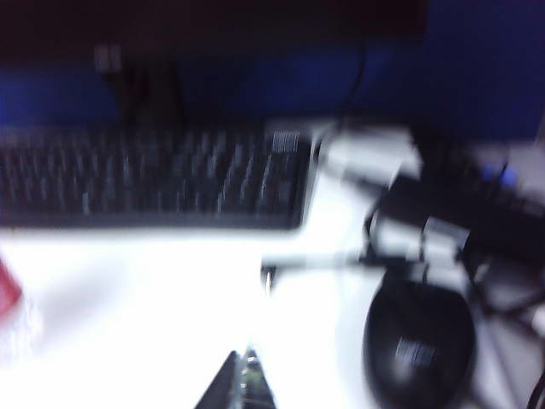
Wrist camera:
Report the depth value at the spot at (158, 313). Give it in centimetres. Approx. 30.3cm.
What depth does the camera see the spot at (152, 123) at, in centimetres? Approx. 47.9cm.
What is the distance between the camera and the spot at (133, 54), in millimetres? Approx. 398mm.
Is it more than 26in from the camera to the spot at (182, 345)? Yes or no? No.
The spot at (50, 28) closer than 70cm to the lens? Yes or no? Yes.
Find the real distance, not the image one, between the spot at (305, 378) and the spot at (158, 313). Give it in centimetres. Approx. 12.4cm.
